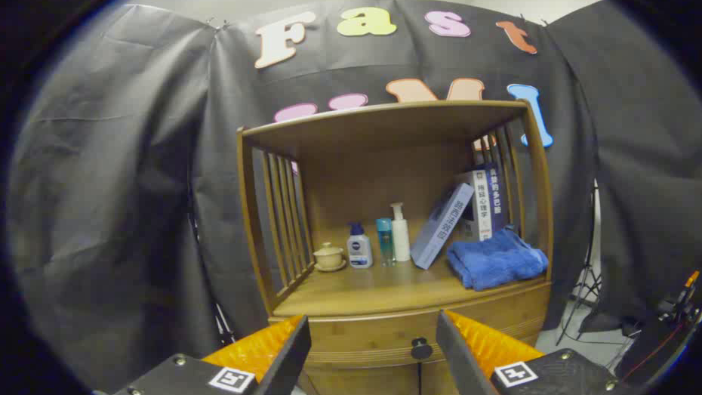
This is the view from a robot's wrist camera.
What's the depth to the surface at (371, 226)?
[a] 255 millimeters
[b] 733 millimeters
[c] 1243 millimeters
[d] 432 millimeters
[b]
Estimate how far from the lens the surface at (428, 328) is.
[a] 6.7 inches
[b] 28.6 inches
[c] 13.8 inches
[c]
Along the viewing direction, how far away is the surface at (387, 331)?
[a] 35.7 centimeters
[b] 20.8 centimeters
[a]
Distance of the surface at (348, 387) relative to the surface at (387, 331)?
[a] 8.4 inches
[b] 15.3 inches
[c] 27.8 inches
[a]
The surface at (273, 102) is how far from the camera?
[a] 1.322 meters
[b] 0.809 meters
[b]
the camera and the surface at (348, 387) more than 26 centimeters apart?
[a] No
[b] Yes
[b]
